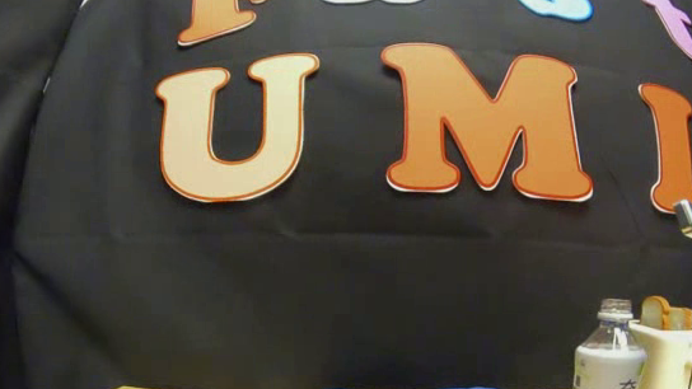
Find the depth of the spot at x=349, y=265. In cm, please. 68.1 centimetres
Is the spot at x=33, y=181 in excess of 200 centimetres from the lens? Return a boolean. False
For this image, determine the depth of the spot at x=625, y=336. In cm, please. 25.0 centimetres
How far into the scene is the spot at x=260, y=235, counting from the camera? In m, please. 0.706 metres
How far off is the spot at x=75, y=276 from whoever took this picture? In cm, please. 69.8 centimetres
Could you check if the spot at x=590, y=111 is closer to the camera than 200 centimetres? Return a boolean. True
